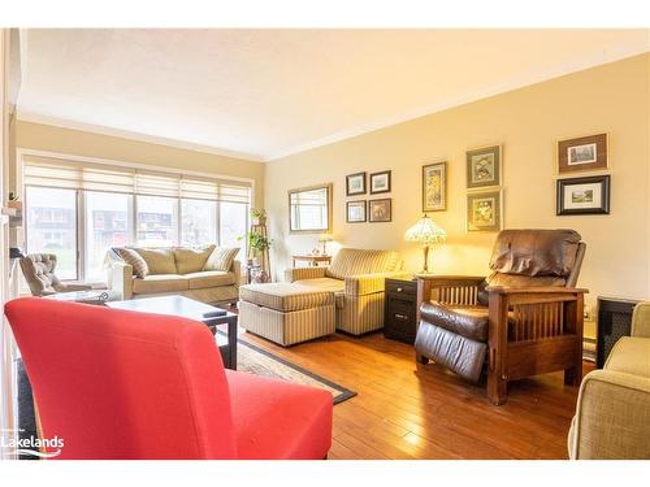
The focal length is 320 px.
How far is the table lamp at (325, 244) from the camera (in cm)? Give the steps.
Opposite edges: (329, 233), (321, 255)
True span ≈ 30.7 cm
Span in pixels = √((329 − 321)² + (255 − 233)²) = 23 px
Depth = focal length × true span ÷ span in pixels = 320 × 30.7 ÷ 23 = 427.1 cm
